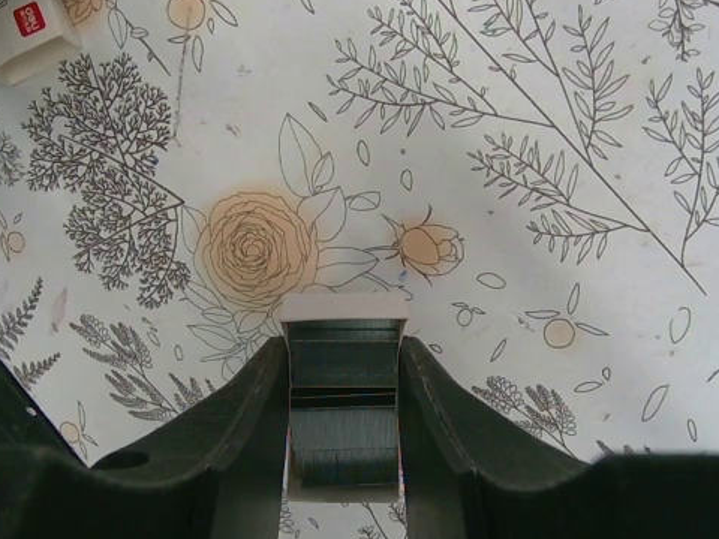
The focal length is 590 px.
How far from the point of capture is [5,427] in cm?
22.7

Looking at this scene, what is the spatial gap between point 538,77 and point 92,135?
0.143 meters

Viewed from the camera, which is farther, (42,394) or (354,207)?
(42,394)

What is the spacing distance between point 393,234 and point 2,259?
0.469ft

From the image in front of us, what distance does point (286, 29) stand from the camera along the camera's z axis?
0.177 m

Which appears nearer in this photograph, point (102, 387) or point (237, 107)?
point (237, 107)

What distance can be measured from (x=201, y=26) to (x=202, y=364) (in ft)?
0.362

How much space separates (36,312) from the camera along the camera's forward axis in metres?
0.211

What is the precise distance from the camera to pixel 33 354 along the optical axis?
0.214 m

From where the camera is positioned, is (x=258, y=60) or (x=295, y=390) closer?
(x=295, y=390)

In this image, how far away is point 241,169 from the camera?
0.187 meters

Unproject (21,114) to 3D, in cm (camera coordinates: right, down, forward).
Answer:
(-11.6, -5.3, 19.8)

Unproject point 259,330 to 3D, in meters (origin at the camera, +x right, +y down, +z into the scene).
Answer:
(-0.033, 0.020, 0.196)

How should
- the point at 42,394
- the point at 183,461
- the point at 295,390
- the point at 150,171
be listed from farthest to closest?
1. the point at 42,394
2. the point at 150,171
3. the point at 295,390
4. the point at 183,461

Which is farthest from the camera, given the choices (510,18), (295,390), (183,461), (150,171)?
(150,171)

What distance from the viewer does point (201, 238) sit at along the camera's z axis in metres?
0.194

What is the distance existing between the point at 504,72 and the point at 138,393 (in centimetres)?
16.2

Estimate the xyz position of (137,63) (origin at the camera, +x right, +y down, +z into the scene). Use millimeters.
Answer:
(-72, -66, 188)

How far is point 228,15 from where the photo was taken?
18.0 cm

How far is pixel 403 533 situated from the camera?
19.9 centimetres

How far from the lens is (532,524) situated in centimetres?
4.5

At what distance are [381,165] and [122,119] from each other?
87 mm

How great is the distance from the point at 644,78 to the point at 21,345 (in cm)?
22.5
